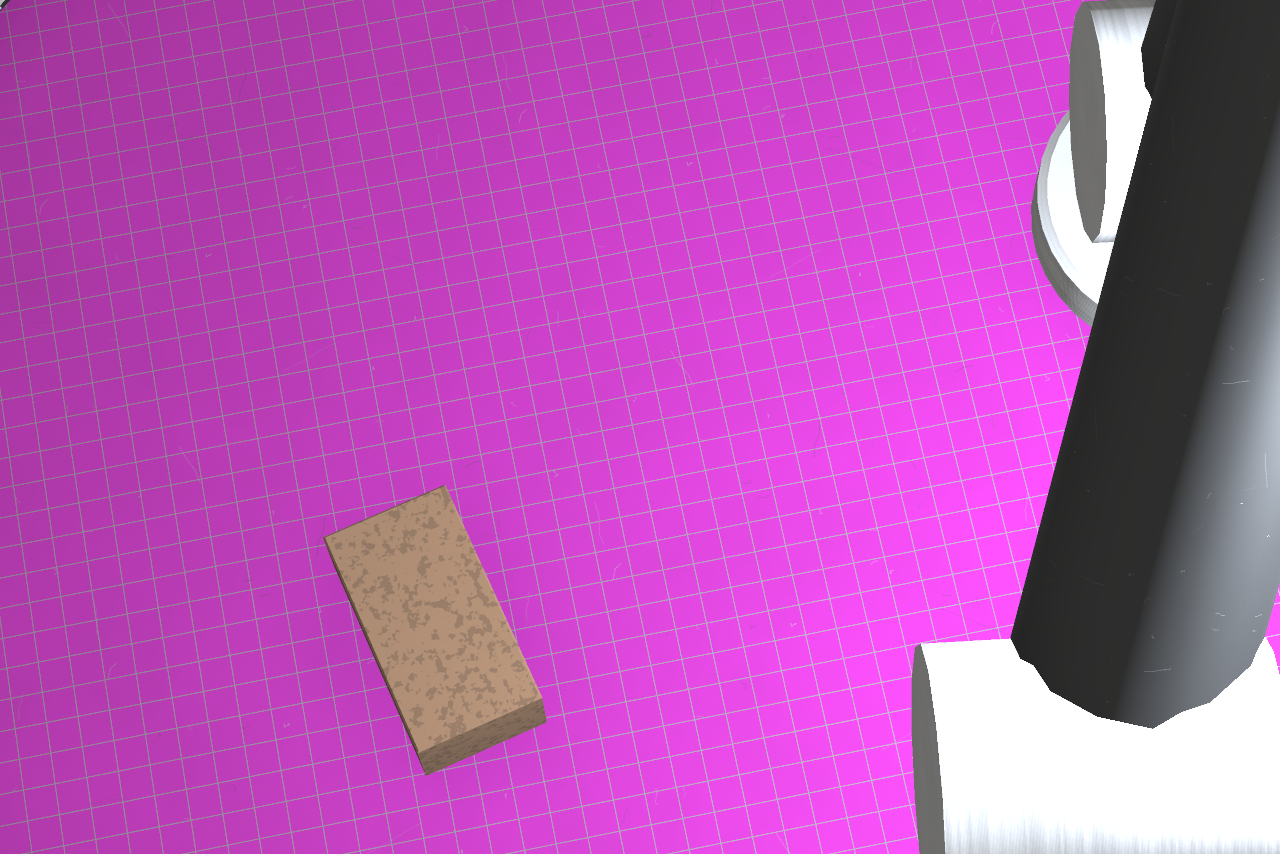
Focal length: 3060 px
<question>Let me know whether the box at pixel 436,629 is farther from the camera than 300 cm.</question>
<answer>No</answer>
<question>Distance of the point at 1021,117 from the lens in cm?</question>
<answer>141</answer>
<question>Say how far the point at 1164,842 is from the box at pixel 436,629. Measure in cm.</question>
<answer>43</answer>
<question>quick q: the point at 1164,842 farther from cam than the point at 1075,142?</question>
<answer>No</answer>
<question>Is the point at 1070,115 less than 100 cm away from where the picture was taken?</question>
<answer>No</answer>
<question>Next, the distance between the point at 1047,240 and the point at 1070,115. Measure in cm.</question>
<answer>6</answer>
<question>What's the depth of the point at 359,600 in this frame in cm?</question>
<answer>129</answer>
